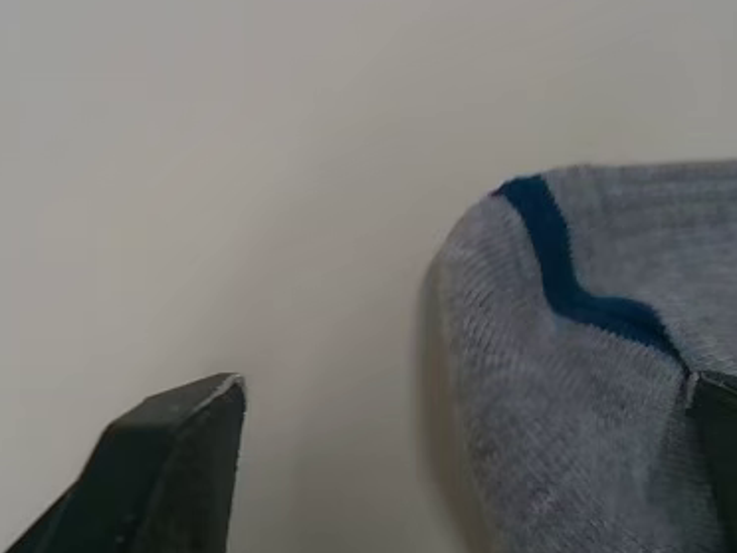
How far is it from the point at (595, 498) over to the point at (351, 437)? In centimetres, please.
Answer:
Approximately 3.2 cm.
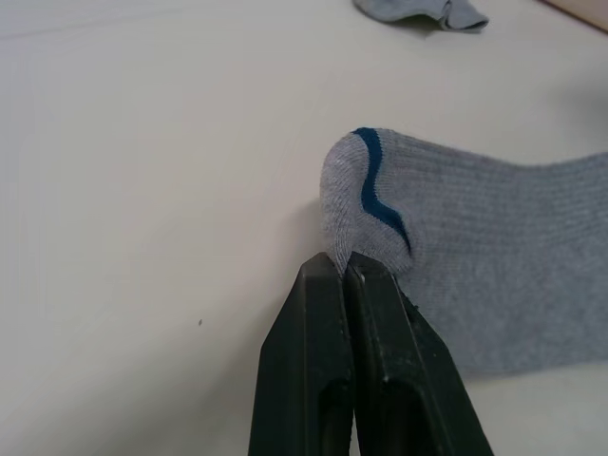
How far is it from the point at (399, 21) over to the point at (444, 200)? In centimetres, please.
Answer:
Approximately 20.2 cm.
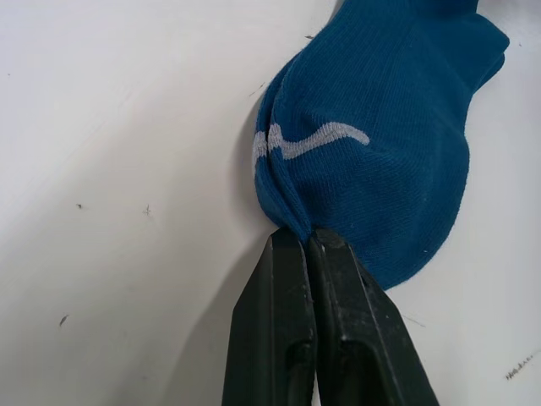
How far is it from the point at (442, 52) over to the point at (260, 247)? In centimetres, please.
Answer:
Approximately 13.1 cm.
